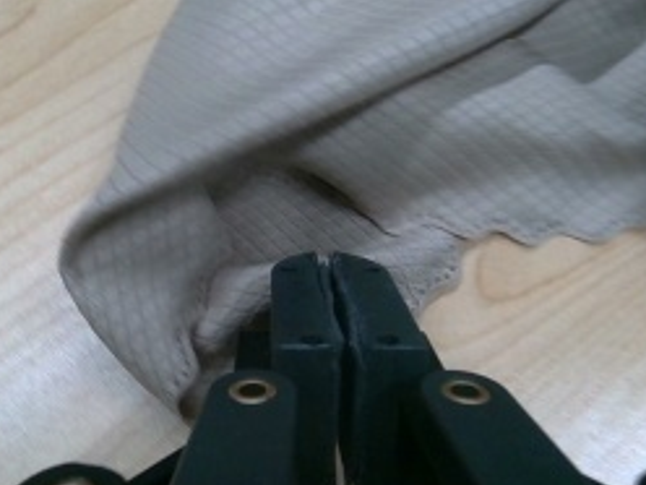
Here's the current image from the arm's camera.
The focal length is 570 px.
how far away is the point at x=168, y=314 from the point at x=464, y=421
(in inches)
1.9 inches

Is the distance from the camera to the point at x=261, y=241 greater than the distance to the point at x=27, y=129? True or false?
False

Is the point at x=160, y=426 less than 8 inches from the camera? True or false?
True

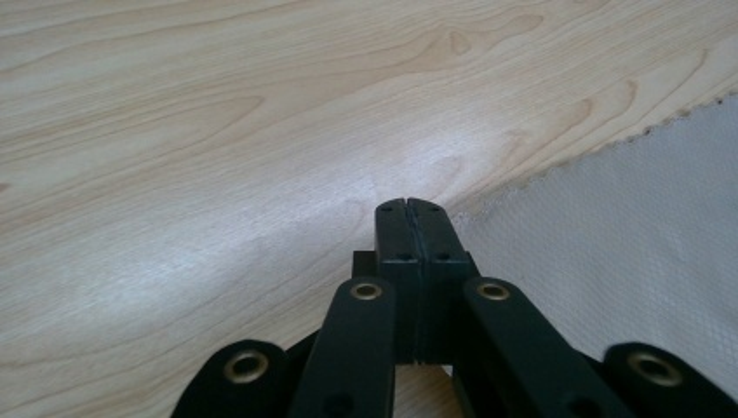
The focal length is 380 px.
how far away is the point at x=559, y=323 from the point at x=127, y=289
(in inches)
6.3 inches

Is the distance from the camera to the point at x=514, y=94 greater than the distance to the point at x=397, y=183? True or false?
True

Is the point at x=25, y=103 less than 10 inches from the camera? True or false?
True

